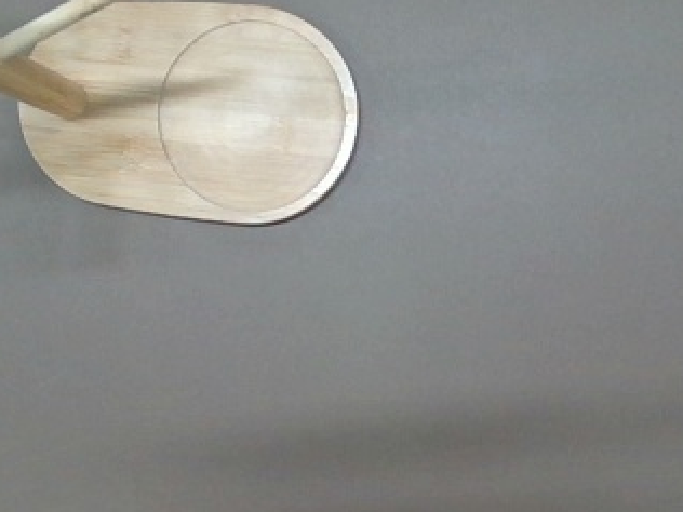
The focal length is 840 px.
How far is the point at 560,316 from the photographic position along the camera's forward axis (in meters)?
0.53

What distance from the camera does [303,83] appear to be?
0.54 m

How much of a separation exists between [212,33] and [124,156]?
96 millimetres

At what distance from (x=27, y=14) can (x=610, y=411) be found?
1.500 ft

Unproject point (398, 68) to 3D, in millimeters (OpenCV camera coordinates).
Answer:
(37, -118, 543)

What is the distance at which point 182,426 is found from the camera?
554 mm

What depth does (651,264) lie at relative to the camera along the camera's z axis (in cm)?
52.9

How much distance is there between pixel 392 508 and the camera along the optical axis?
0.54 m

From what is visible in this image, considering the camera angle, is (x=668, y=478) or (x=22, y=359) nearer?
(x=668, y=478)

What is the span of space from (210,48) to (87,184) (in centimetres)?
11.8

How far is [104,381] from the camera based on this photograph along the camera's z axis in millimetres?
559

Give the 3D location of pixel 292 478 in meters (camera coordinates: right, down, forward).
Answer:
(-0.032, 0.148, 0.548)

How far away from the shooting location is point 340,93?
0.54 meters

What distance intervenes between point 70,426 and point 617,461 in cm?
36.4

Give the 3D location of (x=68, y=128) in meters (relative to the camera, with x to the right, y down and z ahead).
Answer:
(-0.176, -0.081, 0.554)

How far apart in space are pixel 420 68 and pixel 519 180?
9.5cm

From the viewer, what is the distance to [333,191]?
546 mm

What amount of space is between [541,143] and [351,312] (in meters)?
0.16

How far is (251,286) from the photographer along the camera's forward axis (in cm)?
55.1
